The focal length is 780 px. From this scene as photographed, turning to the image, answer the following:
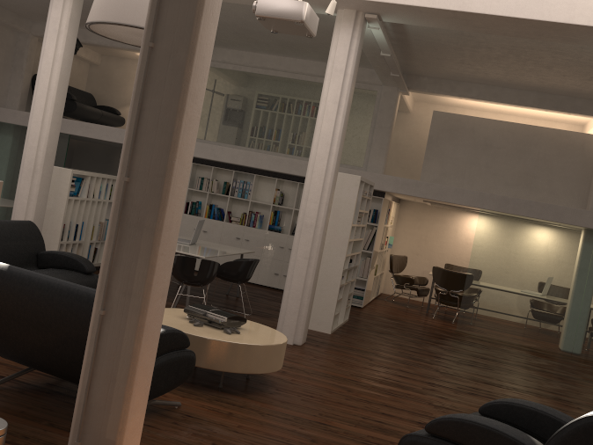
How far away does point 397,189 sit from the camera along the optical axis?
16.8 metres

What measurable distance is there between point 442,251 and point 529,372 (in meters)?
8.17

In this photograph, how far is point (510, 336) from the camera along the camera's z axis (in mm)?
16671

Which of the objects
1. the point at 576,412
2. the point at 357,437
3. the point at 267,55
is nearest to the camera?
the point at 357,437

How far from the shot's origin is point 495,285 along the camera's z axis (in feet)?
54.9

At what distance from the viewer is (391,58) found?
46.3 ft

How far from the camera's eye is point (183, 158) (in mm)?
5497

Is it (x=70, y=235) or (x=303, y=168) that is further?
(x=303, y=168)

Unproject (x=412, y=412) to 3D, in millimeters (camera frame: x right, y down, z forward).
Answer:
(1311, 2157, 9012)

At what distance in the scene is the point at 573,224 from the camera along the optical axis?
16040 mm

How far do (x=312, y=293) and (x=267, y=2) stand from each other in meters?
4.86

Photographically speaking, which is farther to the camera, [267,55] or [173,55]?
[267,55]

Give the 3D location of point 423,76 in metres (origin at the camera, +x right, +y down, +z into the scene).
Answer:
(2.82, -3.25, 17.56)

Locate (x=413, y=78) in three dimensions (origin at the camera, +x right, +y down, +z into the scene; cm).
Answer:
(262, -322, 1761)

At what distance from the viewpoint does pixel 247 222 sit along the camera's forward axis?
17887 mm

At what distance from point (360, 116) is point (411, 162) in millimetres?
3952

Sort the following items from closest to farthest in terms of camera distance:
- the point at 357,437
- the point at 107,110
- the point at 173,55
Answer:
the point at 173,55
the point at 357,437
the point at 107,110

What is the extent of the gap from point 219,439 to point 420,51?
10260 millimetres

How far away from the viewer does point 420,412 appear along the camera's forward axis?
9.04 metres

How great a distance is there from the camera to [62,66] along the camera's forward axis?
12571 millimetres

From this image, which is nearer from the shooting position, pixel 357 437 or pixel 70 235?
pixel 357 437

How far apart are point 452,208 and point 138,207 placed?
16.0 m

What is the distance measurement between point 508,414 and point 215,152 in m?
11.9
